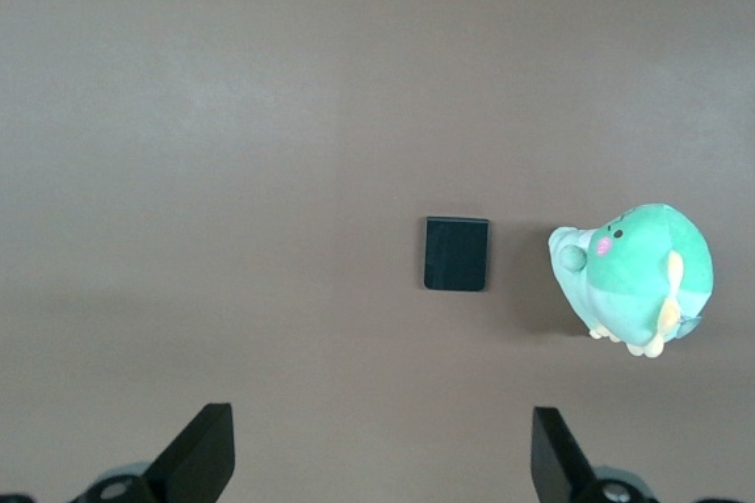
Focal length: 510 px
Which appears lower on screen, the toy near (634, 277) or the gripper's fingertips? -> the gripper's fingertips
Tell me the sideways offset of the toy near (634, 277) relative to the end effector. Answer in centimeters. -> 19.1 cm right
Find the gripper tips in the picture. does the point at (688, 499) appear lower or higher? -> lower
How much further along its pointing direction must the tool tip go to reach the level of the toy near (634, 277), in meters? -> 0.255 m
